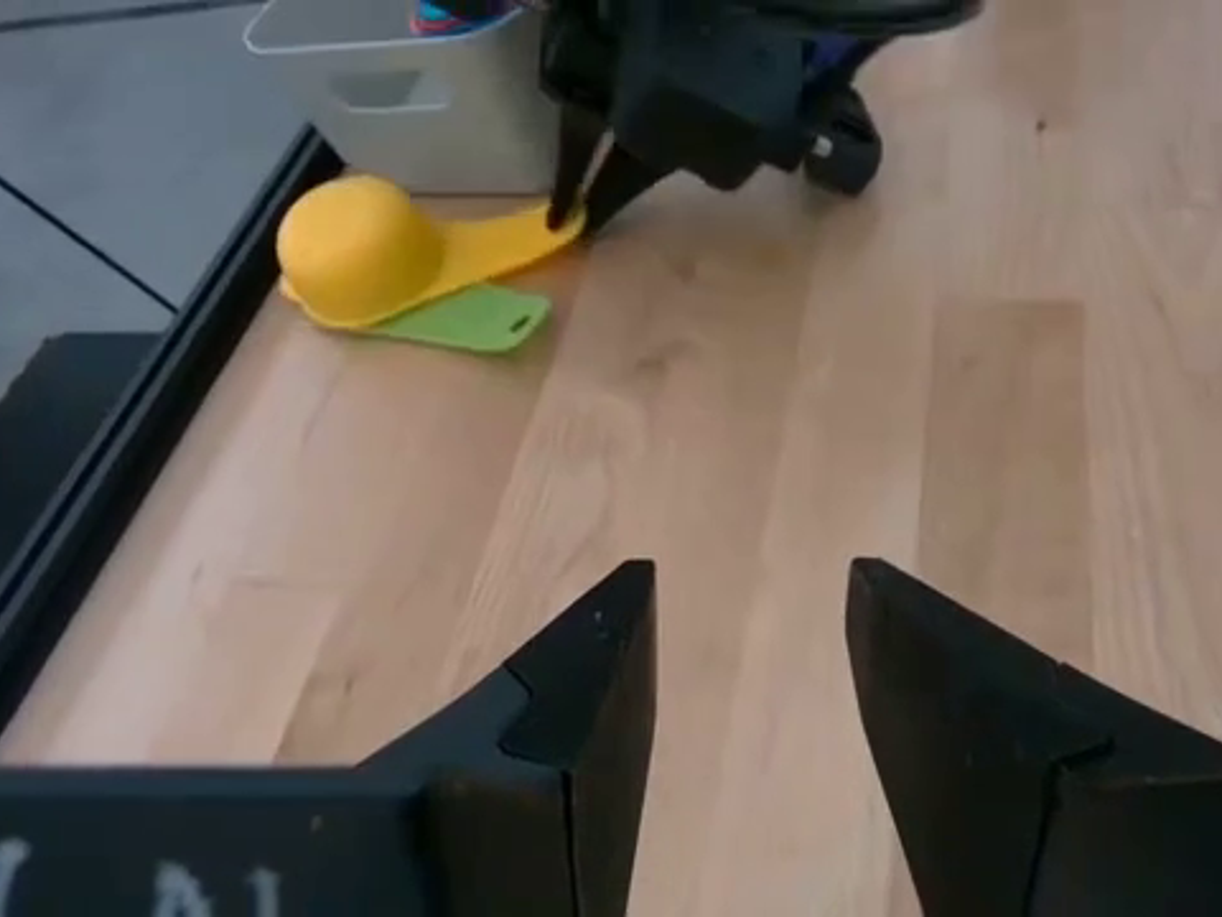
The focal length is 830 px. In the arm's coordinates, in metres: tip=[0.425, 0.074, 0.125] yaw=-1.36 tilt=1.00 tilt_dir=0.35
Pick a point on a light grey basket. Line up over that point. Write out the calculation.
Light grey basket: pixel (428, 110)
Spot straight below the gripper: (833, 833)
Gap right in the image ≈ -0.133 m
Gap up in the image ≈ 0.278 m
Image right, in the arm's axes = (cos(yaw), sin(yaw)) = (cos(-1.36), sin(-1.36)) = (0.209, -0.978)
Image up, in the arm's axes = (-sin(yaw), cos(yaw)) = (0.978, 0.209)
Move = gap right × image right + gap up × image up = -0.133 × (0.209, -0.978) + 0.278 × (0.978, 0.209) = (0.244, 0.188) m
Goal = tip + move = (0.425, 0.074) + (0.244, 0.188) = (0.669, 0.262) m
Length of the move = √(0.244² + 0.188²) = 0.308 m
Lined up before moving (within 0.02 m)? 0.308 ≥ 0.02, so no
